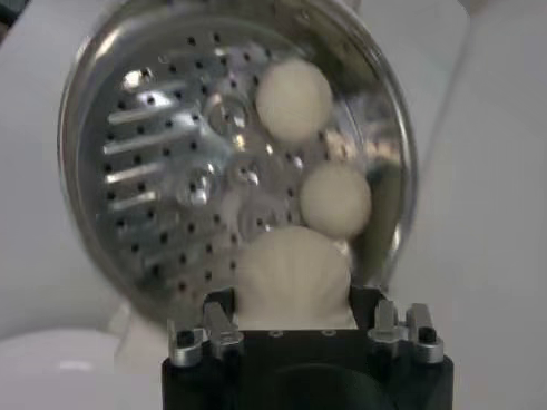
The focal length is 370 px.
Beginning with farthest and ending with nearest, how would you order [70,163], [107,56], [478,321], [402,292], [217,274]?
1. [402,292]
2. [478,321]
3. [217,274]
4. [107,56]
5. [70,163]

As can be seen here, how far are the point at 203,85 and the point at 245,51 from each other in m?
0.057

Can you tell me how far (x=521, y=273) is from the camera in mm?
436

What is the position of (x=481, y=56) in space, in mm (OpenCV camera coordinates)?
(387, -276, 677)

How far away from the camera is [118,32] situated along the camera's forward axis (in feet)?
0.886

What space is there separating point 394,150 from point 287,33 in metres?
0.155

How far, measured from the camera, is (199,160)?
333mm

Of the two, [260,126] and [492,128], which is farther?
[492,128]

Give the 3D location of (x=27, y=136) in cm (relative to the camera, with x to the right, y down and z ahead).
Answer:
(-27.3, -7.6, 40.6)

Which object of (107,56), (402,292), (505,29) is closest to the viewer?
(107,56)

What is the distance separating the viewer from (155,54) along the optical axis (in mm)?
318

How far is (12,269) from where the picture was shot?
0.390m

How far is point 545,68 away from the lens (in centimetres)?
55.2

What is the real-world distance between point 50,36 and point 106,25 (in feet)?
0.799

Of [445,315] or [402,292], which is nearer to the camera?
[445,315]

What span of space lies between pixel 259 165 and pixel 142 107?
0.116 m

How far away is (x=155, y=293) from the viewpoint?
0.995 ft

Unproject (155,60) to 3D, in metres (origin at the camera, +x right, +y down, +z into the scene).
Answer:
(-0.102, -0.124, 0.319)

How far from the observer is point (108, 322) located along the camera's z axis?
0.424 m

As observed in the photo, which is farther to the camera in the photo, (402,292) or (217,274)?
(402,292)

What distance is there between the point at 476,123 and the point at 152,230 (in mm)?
558

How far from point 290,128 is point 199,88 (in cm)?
9.0

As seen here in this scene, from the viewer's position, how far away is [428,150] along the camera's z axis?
0.649 meters
